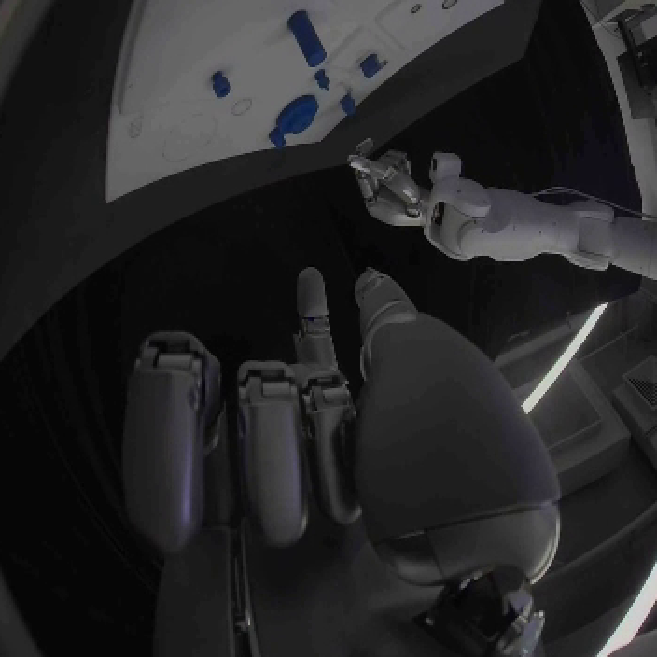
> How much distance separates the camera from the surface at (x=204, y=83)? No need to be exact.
0.15 m
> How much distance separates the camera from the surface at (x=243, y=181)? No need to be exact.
0.40 m
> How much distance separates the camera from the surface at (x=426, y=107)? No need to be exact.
0.54 m
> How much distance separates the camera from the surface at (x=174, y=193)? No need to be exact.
0.28 m
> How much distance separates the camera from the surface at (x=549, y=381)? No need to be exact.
1.20 m
